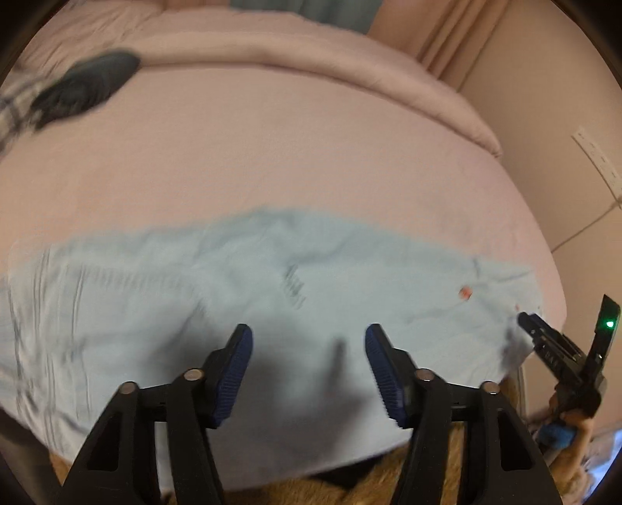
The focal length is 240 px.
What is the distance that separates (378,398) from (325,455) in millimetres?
57

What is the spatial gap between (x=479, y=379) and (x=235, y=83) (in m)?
0.57

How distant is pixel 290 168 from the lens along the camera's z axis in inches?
9.80

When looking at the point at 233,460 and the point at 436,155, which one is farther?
the point at 436,155

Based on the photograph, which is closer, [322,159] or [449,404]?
[449,404]

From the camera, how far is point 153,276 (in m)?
0.15

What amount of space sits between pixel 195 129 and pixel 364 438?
0.37m

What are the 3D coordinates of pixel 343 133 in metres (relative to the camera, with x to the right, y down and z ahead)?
(0.053, -0.196, 0.324)

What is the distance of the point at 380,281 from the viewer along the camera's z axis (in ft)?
0.67

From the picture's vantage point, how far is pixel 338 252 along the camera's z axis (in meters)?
0.21

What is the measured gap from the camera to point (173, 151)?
8.66 inches

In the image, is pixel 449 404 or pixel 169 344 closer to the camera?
pixel 449 404

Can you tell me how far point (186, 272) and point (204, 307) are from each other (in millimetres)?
30

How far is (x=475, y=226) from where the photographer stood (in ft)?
1.02

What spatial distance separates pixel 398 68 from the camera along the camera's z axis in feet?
1.68

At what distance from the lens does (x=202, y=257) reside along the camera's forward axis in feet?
0.55

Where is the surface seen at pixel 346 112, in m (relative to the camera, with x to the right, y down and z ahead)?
(0.067, -0.271, 0.368)

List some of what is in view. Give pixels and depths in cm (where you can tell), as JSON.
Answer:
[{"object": "dark garment", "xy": [83, 87]}, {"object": "pale blue pants", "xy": [241, 295], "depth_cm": 16.4}]
